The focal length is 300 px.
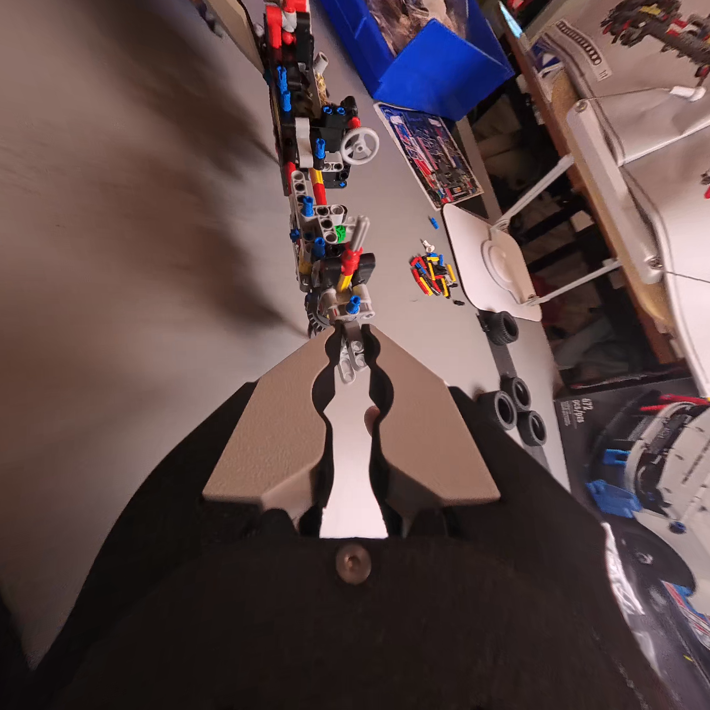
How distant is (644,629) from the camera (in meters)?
0.301

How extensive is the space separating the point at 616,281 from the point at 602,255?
0.136m

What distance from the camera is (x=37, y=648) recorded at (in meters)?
0.114

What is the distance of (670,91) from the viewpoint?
28.5 centimetres

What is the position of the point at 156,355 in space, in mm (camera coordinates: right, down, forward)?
(-112, 0, 168)

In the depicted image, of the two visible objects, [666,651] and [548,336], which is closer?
[666,651]

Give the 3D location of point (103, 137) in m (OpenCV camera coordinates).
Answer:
(-0.158, -0.137, 0.187)

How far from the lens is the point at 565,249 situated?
1.679m

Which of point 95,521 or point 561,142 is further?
point 561,142

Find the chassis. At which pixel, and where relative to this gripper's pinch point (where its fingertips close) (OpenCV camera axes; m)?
(326, 238), offset (-0.014, -0.044, -0.003)

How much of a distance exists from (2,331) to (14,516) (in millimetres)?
80

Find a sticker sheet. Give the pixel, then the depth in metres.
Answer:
(430, 157), 0.453 metres

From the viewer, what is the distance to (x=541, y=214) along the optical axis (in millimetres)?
2252

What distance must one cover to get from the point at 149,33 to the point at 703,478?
644mm

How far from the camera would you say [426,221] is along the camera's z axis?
0.389 metres

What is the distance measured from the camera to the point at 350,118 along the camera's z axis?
0.182 m

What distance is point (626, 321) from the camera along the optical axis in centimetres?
136.7

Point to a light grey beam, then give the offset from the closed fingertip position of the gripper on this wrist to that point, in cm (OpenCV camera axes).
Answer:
(351, 357), offset (-0.2, 1.6, -0.7)

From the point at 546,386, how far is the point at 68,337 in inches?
20.84

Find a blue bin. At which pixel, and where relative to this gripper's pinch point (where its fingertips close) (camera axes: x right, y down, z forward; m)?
(434,57), offset (0.101, -0.362, 0.225)

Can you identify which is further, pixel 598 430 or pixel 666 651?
pixel 598 430
